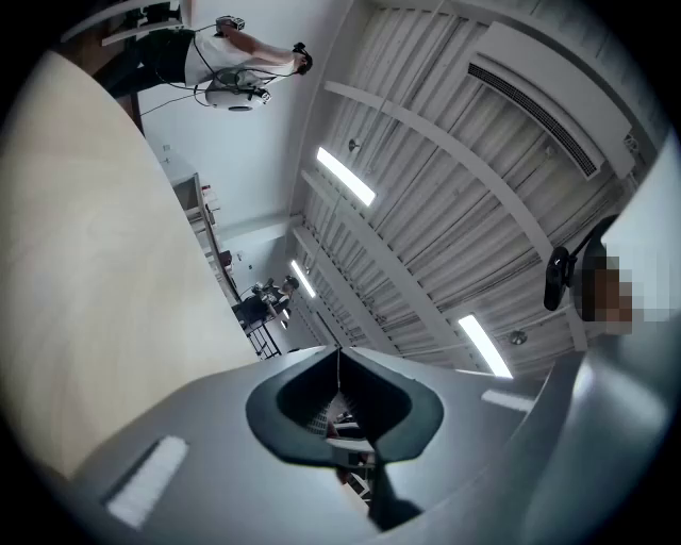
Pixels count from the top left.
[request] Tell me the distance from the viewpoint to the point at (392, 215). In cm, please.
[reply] About 231.2 centimeters.
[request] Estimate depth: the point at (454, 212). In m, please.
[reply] About 1.620 meters.
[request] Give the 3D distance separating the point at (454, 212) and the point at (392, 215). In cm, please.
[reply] About 91.3 centimeters.
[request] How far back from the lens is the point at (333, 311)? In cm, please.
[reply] About 466.8 centimeters.
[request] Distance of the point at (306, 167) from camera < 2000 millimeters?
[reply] No.
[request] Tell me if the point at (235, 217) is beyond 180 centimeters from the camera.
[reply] Yes.
